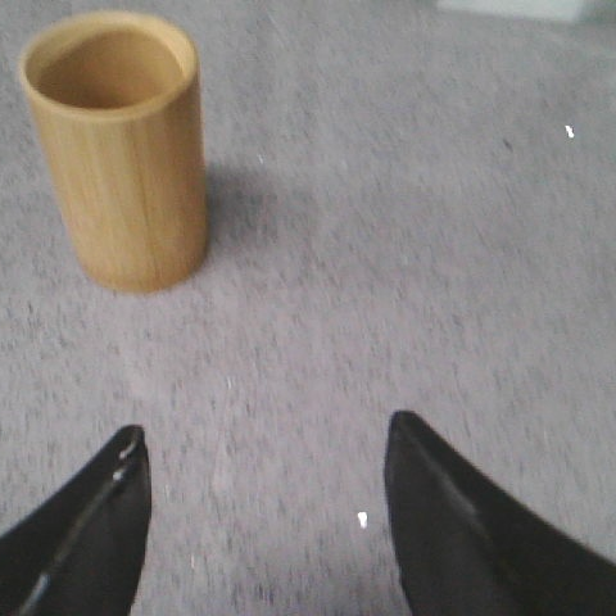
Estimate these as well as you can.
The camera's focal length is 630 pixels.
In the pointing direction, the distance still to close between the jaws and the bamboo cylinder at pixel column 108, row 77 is 238 mm.
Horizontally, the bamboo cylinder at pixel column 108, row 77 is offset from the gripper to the left.
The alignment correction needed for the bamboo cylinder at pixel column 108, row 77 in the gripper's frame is 82 mm left and 60 mm up.
